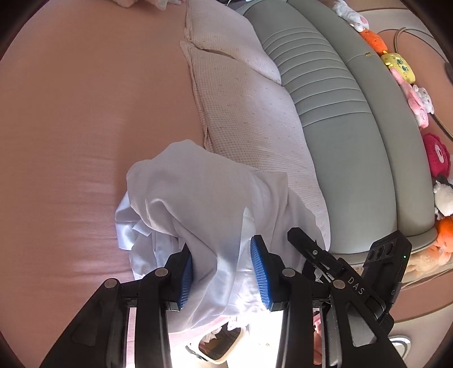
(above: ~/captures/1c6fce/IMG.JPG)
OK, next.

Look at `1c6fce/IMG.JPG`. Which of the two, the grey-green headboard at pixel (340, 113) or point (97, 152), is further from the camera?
grey-green headboard at pixel (340, 113)
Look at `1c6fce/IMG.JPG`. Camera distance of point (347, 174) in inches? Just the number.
19.0
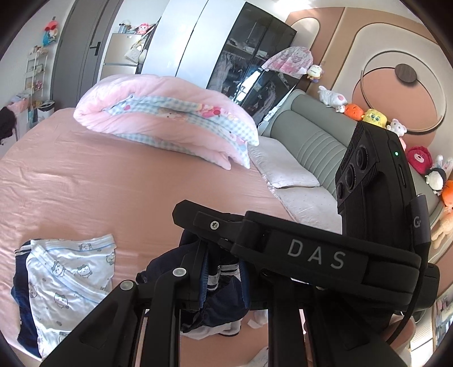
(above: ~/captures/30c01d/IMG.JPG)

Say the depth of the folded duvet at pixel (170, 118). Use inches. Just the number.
27.2
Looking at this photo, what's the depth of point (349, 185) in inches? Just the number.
4.1
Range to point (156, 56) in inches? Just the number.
51.5
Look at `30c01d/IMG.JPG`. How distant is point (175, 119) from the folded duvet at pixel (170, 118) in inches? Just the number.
1.0
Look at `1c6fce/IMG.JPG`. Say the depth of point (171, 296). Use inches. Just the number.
2.7
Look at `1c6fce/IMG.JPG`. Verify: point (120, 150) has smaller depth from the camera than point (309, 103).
yes
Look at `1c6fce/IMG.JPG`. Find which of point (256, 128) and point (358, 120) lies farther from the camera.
point (358, 120)
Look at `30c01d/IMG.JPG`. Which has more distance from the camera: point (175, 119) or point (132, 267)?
point (175, 119)
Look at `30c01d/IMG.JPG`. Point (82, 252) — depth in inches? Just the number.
12.1
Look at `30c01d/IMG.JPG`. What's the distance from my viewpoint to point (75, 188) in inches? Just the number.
17.2
